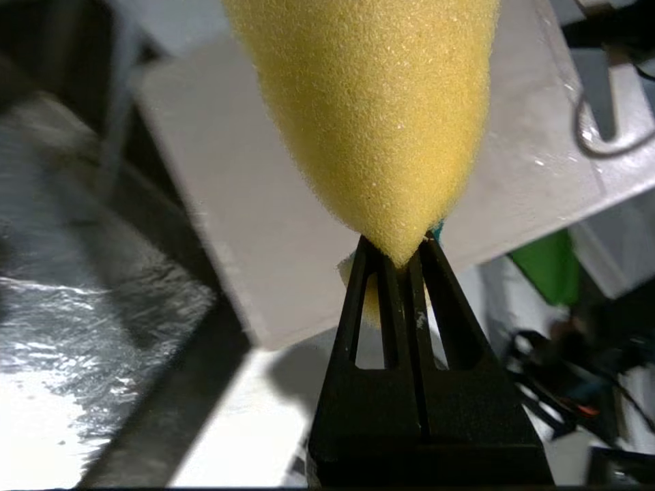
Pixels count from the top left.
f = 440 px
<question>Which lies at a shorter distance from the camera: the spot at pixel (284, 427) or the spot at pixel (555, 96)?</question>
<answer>The spot at pixel (555, 96).</answer>
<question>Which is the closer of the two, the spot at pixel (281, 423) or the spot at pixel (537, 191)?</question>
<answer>The spot at pixel (537, 191).</answer>
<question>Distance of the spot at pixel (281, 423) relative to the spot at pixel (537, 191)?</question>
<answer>34.1 centimetres.</answer>
